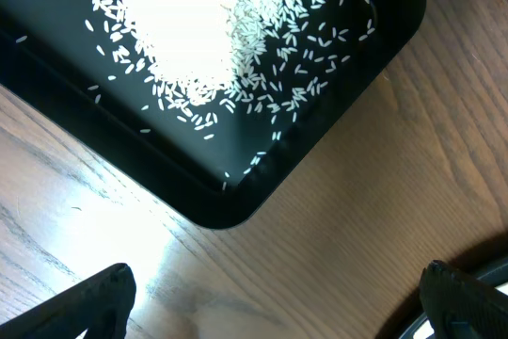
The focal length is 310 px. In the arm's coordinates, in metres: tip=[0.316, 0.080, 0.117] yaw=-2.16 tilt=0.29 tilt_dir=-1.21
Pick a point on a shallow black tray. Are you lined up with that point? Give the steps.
Shallow black tray: at (35, 69)
Spot straight below the gripper: (249, 185)
Gap right in the image ~ -0.122 m
Gap up in the image ~ 0.070 m
Image right, in the arm's axes = (cos(yaw), sin(yaw)) = (cos(-2.16), sin(-2.16)) = (-0.556, -0.831)
Image up, in the arm's axes = (-sin(yaw), cos(yaw)) = (0.831, -0.556)
Move = gap right * image right + gap up * image up = -0.122 * (-0.556, -0.831) + 0.070 * (0.831, -0.556) = (0.126, 0.062) m
New position = tip + move = (0.316, 0.080) + (0.126, 0.062) = (0.442, 0.142) m
Length of the move = sqrt(0.126**2 + 0.062**2) = 0.140 m
Lined up (within 0.02 m)? 0.140 >= 0.02, so no
